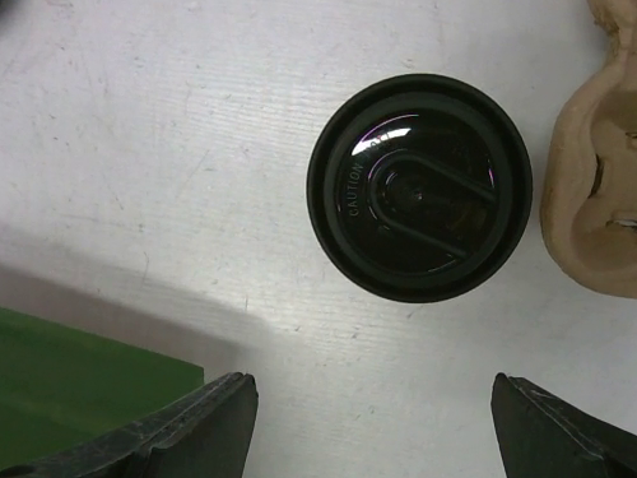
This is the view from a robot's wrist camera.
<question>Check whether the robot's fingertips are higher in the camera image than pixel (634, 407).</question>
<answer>Yes.</answer>
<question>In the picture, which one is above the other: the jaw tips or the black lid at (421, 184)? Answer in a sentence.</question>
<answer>In the picture, the black lid at (421, 184) is above the jaw tips.</answer>
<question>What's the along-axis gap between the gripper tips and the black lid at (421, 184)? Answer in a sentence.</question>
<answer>To be level with the black lid at (421, 184), the gripper must still advance 7.0 centimeters.</answer>
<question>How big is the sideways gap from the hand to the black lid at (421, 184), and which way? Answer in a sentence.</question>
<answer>I need to move sideways to line up with the black lid at (421, 184), and the move is 2.0 centimeters to the right.</answer>
